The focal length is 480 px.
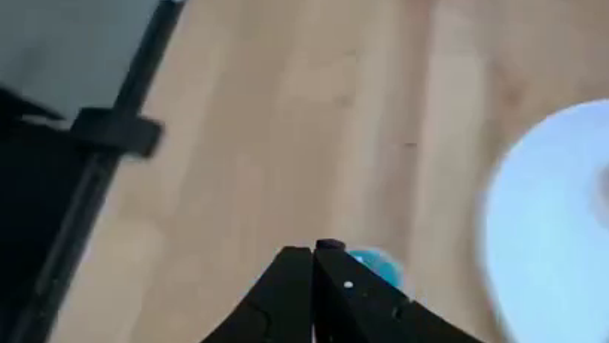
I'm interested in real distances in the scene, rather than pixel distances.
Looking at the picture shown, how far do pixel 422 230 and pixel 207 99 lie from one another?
0.149m

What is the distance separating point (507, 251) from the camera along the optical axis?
0.251 m

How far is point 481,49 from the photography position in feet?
1.053

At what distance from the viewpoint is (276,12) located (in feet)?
1.080

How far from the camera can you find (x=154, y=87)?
0.300 meters

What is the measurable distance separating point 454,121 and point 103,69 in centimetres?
22.4

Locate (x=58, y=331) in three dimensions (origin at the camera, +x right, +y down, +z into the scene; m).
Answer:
(-0.127, 0.082, 0.235)

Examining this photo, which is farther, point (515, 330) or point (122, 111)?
point (122, 111)

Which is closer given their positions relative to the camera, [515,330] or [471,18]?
[515,330]

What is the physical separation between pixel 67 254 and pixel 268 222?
4.37 inches

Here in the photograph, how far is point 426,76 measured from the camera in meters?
0.311

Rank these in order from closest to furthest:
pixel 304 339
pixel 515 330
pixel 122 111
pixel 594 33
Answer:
pixel 304 339 → pixel 515 330 → pixel 122 111 → pixel 594 33

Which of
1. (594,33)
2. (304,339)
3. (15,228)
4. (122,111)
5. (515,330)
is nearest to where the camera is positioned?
(304,339)

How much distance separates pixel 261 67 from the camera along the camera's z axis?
0.310 meters

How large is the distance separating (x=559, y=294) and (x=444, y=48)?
0.162 m

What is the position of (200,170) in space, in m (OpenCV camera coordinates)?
(-0.062, 0.000, 0.277)

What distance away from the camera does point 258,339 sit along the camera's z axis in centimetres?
6.2

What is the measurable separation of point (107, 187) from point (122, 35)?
11.3 centimetres

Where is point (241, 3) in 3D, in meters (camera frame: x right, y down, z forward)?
(-0.044, -0.116, 0.332)

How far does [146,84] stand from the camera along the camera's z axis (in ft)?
0.983

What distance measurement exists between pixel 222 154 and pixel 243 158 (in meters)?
0.013

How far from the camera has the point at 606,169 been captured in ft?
0.889

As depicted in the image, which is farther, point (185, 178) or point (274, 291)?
point (185, 178)
